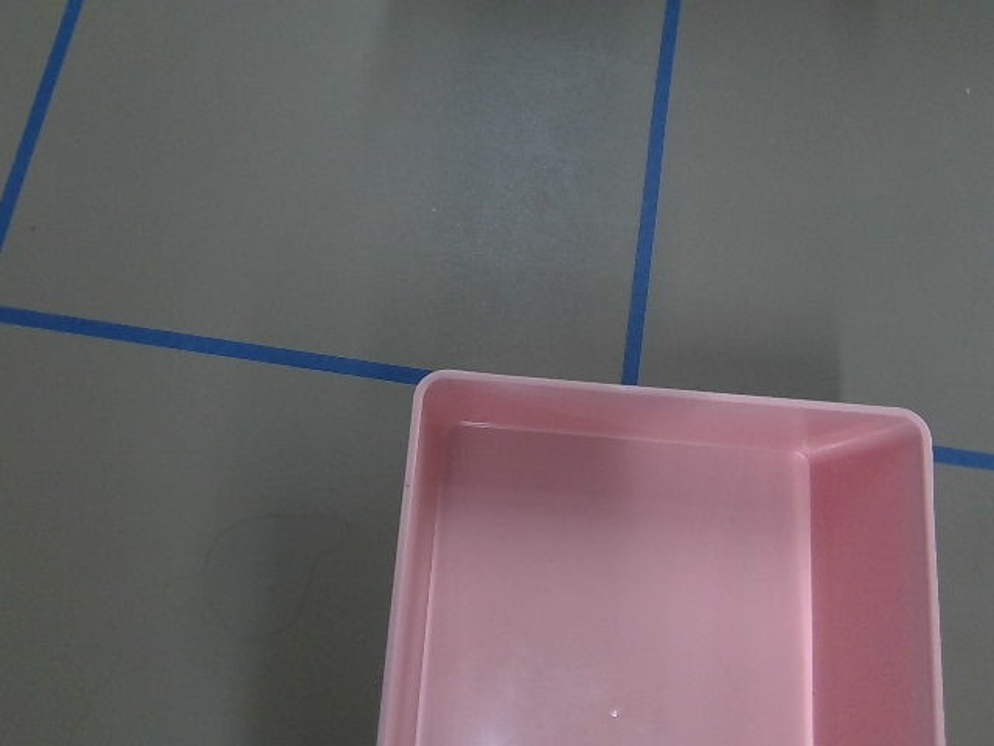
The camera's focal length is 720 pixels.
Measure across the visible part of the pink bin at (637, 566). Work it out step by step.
Real size ~ 24.8 cm
Edges: (398, 558), (934, 558)
Size in pixels = 934 - 398 = 536 px
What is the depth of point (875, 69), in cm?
49.7
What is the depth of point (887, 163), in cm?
48.3
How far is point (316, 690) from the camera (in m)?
0.40
